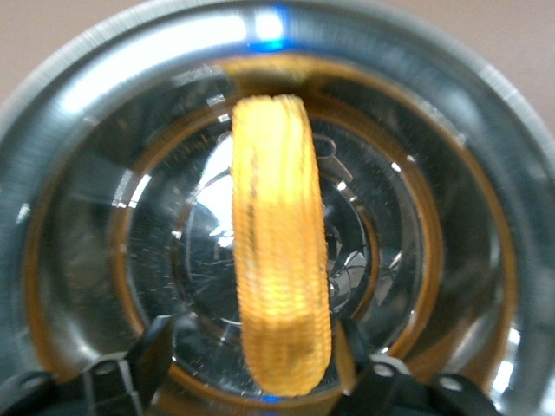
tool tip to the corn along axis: 1.7 centimetres.
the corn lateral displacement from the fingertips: 1.1 centimetres to the right.
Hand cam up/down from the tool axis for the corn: Up.
